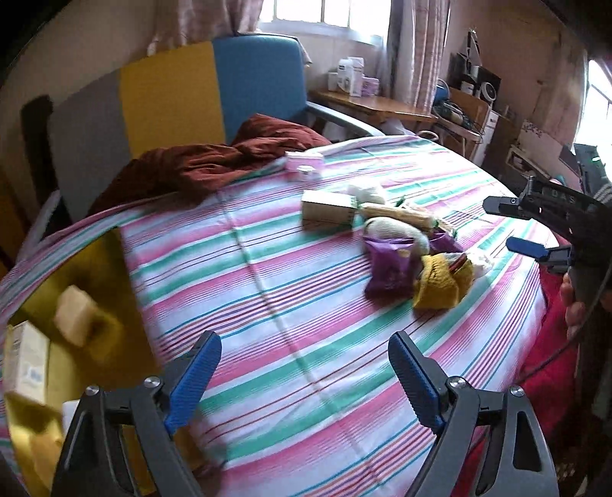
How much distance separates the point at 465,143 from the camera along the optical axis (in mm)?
1491

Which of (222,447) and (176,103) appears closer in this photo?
(222,447)

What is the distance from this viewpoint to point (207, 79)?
608mm

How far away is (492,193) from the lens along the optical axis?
0.450 meters

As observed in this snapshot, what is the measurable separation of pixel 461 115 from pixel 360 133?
1.298 m

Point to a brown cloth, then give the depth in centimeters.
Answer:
(214,164), 34.3 centimeters

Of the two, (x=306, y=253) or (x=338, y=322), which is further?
(x=306, y=253)

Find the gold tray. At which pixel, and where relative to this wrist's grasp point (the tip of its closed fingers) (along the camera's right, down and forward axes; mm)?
(107, 260), offset (-262, -44, 100)

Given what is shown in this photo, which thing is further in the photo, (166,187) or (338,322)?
(166,187)

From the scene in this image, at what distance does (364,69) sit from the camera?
1.083 metres

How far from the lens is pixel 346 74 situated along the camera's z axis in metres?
0.923

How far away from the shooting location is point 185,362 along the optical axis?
81 millimetres

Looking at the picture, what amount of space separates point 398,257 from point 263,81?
91.7 cm

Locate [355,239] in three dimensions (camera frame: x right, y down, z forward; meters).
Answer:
(0.065, -0.036, 0.297)

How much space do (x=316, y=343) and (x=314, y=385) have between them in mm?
39

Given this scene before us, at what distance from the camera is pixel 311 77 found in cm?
102.5

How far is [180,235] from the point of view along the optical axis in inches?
11.26

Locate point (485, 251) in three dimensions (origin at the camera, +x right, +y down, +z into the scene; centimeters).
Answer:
(29.5, -2.7, 29.9)

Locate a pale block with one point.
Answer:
[75,317]

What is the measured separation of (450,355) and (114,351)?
1.138ft

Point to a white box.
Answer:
(23, 363)
